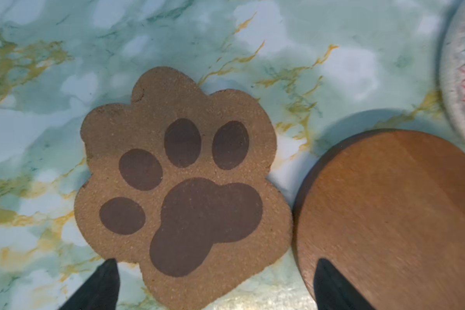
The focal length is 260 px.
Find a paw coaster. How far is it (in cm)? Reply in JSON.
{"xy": [179, 206], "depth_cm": 14.3}
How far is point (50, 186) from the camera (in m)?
0.149
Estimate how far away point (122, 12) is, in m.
0.144
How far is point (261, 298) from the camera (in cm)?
15.3
